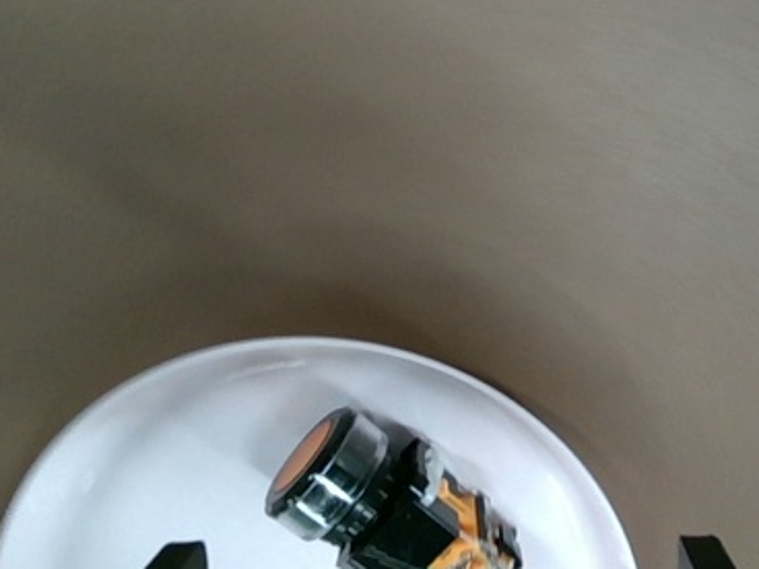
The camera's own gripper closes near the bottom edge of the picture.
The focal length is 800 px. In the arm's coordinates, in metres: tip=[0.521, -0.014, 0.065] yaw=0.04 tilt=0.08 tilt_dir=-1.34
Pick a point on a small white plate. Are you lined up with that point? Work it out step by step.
Small white plate: pixel (122, 530)
Spot straight below the gripper: (451, 431)
Gap right in the image ≈ -0.096 m
Gap up in the image ≈ -0.030 m
Image right, in the arm's axes = (cos(yaw), sin(yaw)) = (cos(0.04), sin(0.04)) = (0.999, 0.040)
Image up, in the arm's axes = (-sin(yaw), cos(yaw)) = (-0.040, 0.999)
Move = gap right × image right + gap up × image up = -0.096 × (0.999, 0.040) + (-0.030) × (-0.040, 0.999) = (-0.095, -0.034) m
New position = tip + move = (0.521, -0.014) + (-0.095, -0.034) = (0.426, -0.048) m
Length of the move = √((-0.095)² + (-0.034)²) = 0.101 m
Lined up (within 0.02 m)? 0.101 ≥ 0.02, so no
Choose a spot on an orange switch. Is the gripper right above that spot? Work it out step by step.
Orange switch: pixel (392, 530)
Spot straight below the gripper: (451, 431)
Gap right in the image ≈ -0.015 m
Gap up in the image ≈ -0.016 m
Image right, in the arm's axes = (cos(yaw), sin(yaw)) = (cos(0.04), sin(0.04)) = (0.999, 0.040)
Image up, in the arm's axes = (-sin(yaw), cos(yaw)) = (-0.040, 0.999)
Move = gap right × image right + gap up × image up = -0.015 × (0.999, 0.040) + (-0.016) × (-0.040, 0.999) = (-0.014, -0.017) m
New position = tip + move = (0.521, -0.014) + (-0.014, -0.017) = (0.507, -0.031) m
Length of the move = √((-0.014)² + (-0.017)²) = 0.022 m
Lined up (within 0.02 m)? 0.022 ≥ 0.02, so no
